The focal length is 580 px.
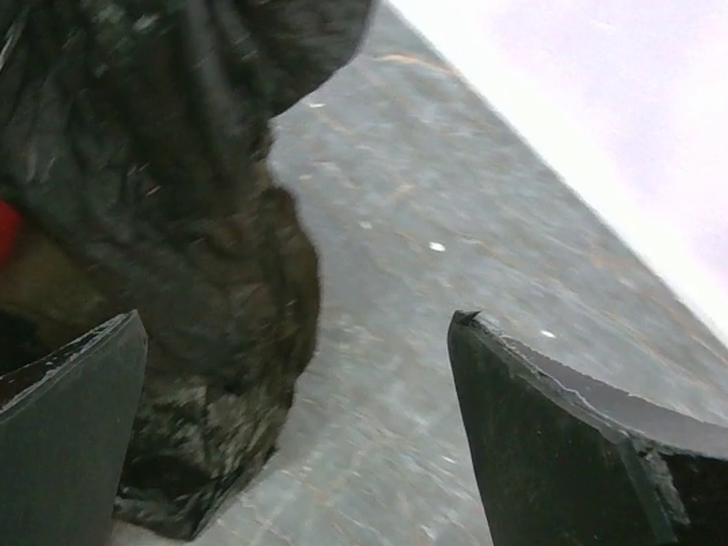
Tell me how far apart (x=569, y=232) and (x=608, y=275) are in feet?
0.145

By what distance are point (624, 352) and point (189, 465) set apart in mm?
311

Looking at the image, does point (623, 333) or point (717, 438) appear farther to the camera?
point (623, 333)

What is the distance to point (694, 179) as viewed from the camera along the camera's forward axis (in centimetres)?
46.3

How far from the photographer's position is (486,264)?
0.442m

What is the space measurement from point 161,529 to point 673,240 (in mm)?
432

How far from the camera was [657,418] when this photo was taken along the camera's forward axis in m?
0.087

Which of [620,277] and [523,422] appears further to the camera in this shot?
[620,277]

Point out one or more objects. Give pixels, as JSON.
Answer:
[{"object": "bag", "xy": [136, 97]}]

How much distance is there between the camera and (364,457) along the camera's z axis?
344 mm

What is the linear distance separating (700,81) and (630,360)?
0.666ft

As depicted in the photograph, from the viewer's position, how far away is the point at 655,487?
6.7cm

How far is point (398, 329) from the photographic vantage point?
394 mm

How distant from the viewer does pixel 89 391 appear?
0.343 ft

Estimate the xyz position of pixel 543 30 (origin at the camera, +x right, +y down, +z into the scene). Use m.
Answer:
(0.150, -0.205, 0.503)

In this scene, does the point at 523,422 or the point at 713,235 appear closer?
the point at 523,422

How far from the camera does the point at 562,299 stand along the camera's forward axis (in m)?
0.445

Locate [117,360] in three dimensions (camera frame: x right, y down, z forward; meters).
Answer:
(-0.053, 0.019, 0.121)
